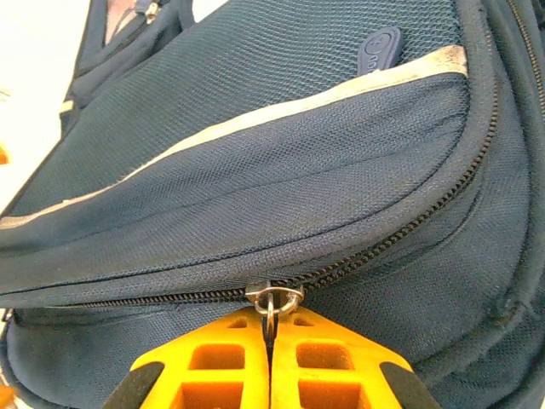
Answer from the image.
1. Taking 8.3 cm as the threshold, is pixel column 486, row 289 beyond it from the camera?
Yes.
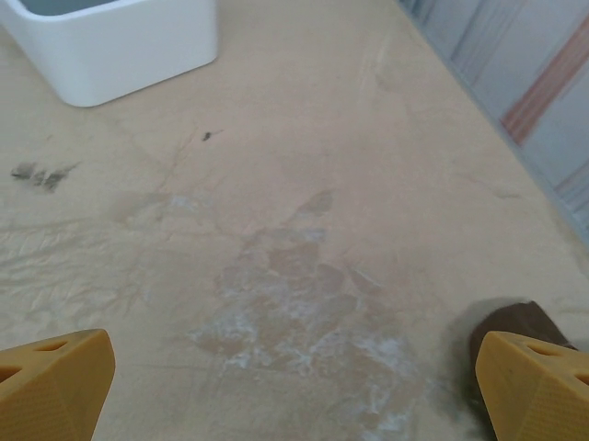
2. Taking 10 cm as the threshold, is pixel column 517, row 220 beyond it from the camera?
Yes.
